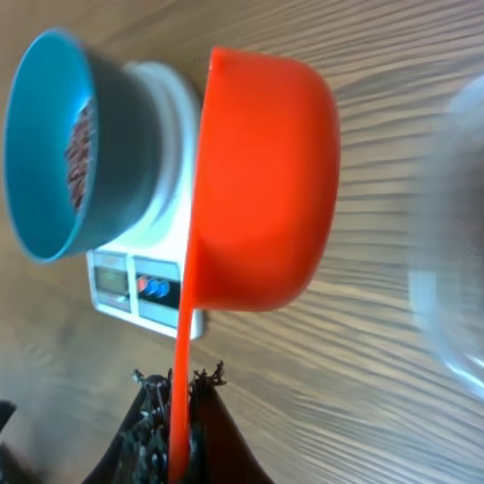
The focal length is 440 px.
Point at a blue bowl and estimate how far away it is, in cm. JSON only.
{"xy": [65, 78], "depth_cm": 36.2}
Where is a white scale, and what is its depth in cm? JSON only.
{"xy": [136, 264], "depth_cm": 37.4}
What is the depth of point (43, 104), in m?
0.377
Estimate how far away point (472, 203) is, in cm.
20.2
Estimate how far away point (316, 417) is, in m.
0.266
